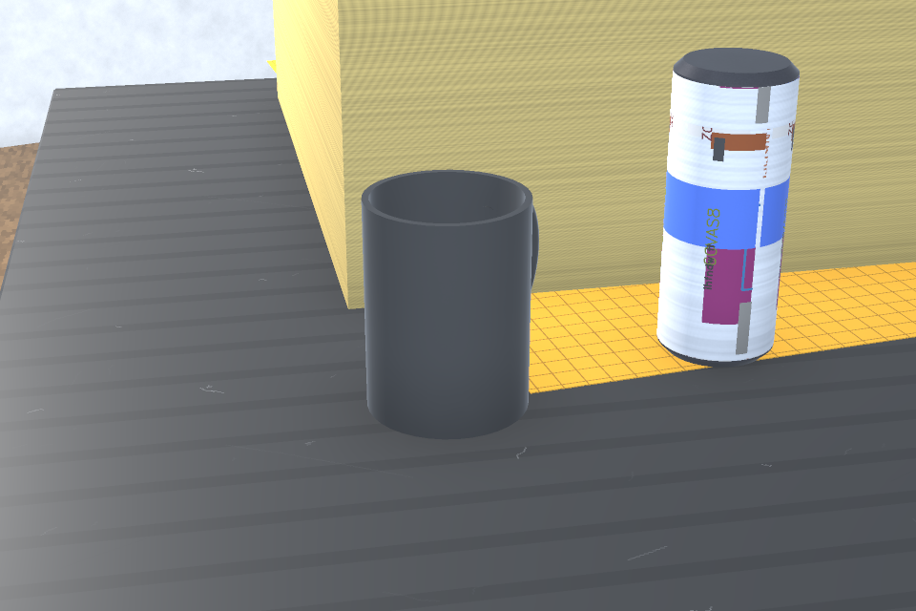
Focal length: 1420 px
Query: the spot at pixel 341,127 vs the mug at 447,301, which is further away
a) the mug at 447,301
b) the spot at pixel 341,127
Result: b)
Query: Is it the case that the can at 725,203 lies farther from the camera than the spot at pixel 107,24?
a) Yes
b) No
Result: b)
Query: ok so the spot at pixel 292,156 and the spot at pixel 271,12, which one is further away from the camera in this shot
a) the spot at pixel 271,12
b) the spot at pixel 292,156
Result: a)
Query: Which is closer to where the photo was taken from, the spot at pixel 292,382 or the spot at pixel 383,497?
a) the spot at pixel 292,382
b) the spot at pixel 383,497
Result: b)
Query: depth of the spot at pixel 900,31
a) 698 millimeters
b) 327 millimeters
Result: a)
